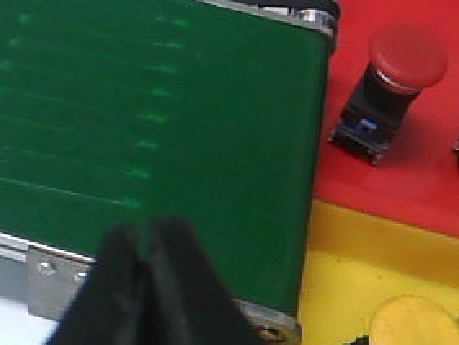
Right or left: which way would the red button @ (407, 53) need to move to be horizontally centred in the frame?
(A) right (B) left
(B)
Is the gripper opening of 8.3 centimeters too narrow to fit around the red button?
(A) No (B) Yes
(A)
